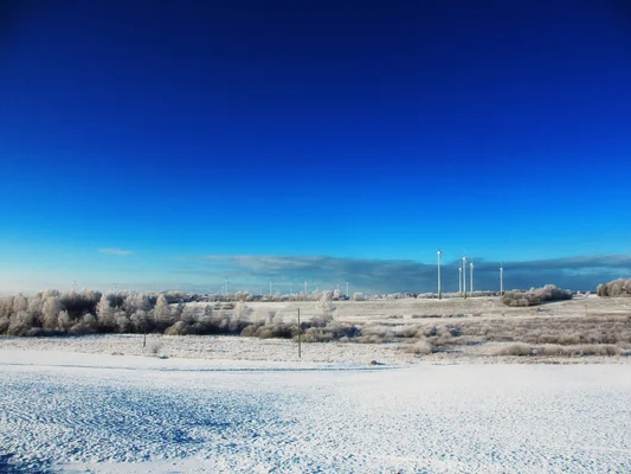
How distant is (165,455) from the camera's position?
7141mm

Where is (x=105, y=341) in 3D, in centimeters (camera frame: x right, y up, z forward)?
(-1727, -866, 4066)

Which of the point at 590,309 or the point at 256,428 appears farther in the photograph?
the point at 590,309

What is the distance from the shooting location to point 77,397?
10.9 metres

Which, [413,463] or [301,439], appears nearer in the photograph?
[413,463]

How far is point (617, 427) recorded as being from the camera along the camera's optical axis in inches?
343

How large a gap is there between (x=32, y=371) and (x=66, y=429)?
10268mm

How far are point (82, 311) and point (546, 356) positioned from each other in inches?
2164

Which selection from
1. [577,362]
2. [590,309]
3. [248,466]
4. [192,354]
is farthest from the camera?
[590,309]

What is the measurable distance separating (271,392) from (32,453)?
6.51m

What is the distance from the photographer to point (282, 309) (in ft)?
207

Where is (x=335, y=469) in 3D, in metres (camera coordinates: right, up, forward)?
(0.27, -3.12, 6.59)

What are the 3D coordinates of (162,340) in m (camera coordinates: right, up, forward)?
(-12.49, -8.50, 40.32)

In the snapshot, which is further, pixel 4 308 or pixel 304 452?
pixel 4 308

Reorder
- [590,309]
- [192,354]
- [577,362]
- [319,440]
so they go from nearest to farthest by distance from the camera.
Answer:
[319,440] → [577,362] → [192,354] → [590,309]

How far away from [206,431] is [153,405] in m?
2.57

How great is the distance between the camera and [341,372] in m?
18.7

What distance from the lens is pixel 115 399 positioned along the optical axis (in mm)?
10830

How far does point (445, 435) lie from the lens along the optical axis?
8.20 m

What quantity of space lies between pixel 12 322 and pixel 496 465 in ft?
182

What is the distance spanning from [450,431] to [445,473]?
2.15 metres

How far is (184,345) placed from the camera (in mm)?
35774

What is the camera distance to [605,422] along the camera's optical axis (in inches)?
357
